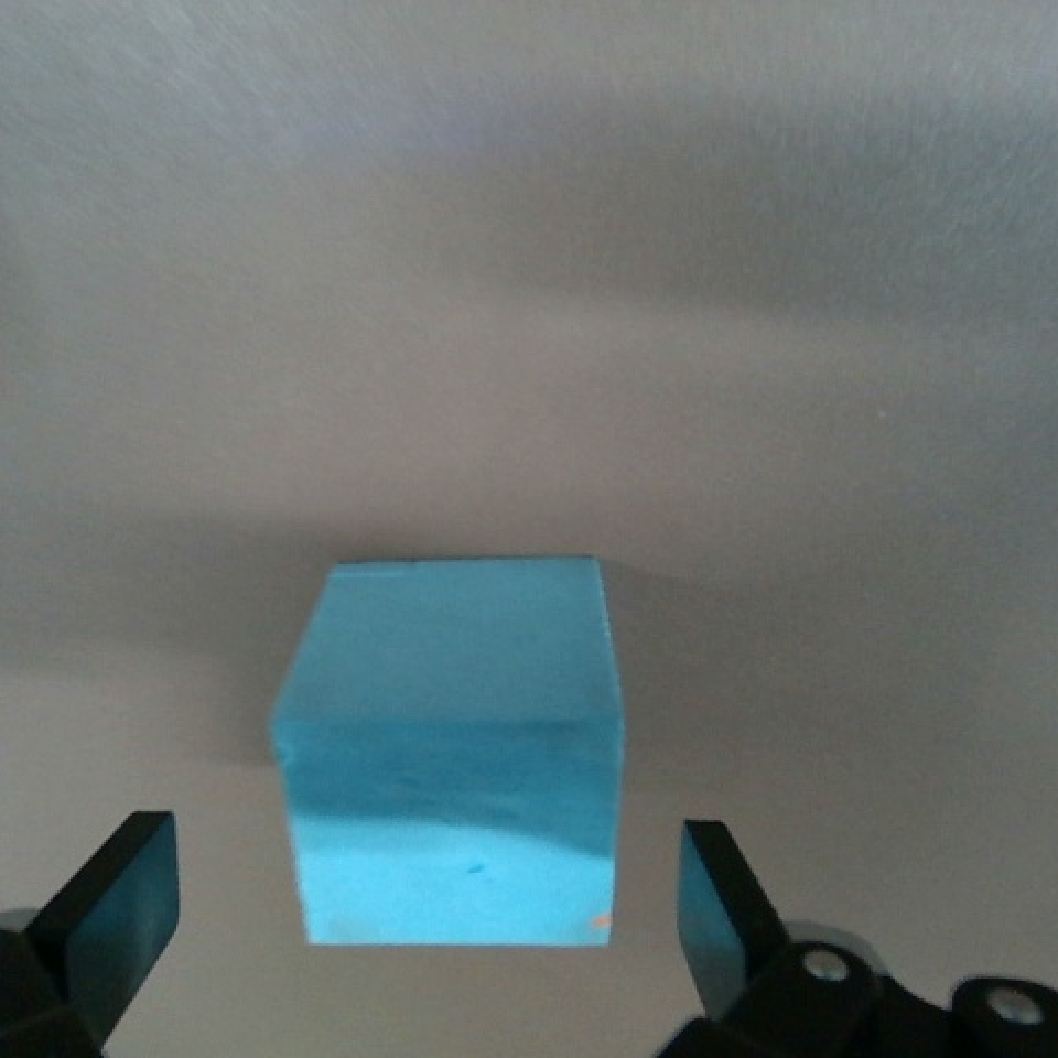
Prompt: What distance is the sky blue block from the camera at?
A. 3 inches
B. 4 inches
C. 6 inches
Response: C

